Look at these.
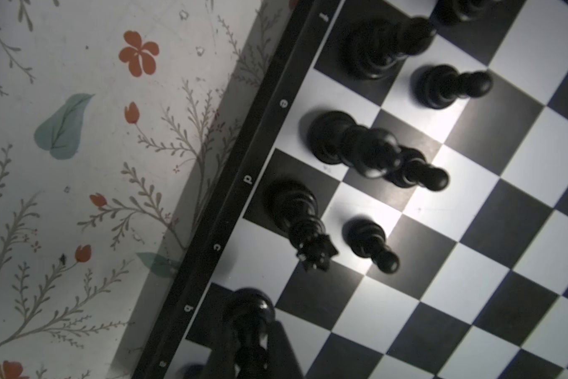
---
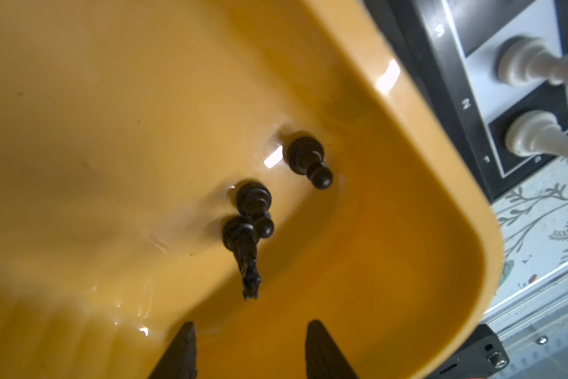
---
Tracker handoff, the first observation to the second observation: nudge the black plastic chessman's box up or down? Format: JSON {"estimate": "down"}
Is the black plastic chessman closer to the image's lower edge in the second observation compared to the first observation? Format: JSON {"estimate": "yes"}
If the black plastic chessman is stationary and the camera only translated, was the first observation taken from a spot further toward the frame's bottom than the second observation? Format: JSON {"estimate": "yes"}
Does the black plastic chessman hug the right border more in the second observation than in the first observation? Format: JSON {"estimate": "no"}
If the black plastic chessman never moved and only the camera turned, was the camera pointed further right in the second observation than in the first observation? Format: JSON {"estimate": "yes"}
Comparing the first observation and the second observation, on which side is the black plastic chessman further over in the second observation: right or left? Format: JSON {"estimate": "left"}
